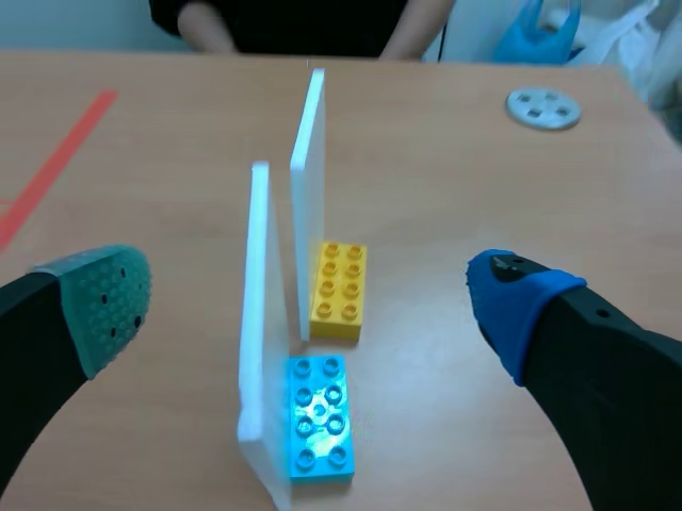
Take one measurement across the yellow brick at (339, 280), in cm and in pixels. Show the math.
True size: about 6.6 cm
Endpoints: (335, 338), (342, 244)
Size in the image = sqrt((342 - 335)^2 + (338 - 244)^2) = 94 px
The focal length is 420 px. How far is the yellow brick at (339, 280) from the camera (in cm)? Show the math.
Distance from the camera = focal length * true size / size in the image = 420 * 6.6 / 94 = 29.5 cm
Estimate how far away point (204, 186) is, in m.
0.37
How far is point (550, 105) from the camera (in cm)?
47.1
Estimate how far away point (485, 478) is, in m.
0.23
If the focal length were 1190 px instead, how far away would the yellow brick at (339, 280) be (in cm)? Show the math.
Distance from the camera = focal length * true size / size in the image = 1190 * 6.6 / 94 = 83.6 cm
